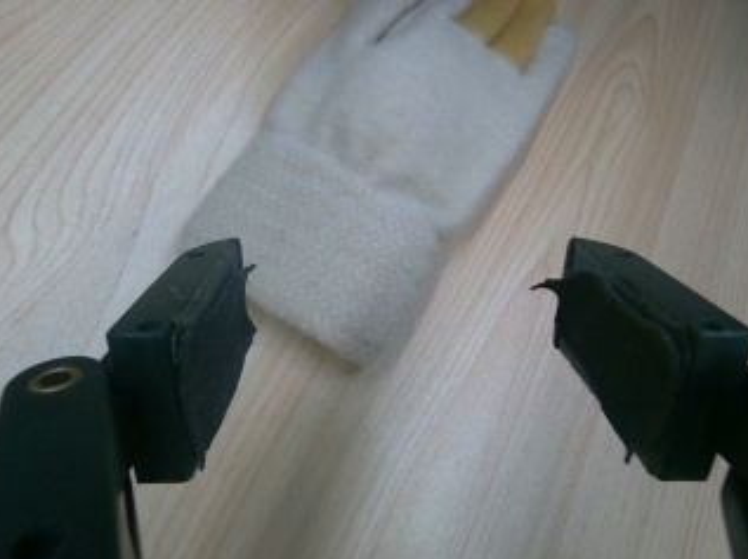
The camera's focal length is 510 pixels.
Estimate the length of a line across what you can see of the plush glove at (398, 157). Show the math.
Actual span ≈ 8.4 cm
Endpoints: (285, 86), (481, 209)
Span in pixels = √((481 - 285)² + (209 - 86)²) = 231 px
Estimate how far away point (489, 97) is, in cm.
19.4
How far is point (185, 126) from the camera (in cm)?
18.5
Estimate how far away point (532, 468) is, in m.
0.167
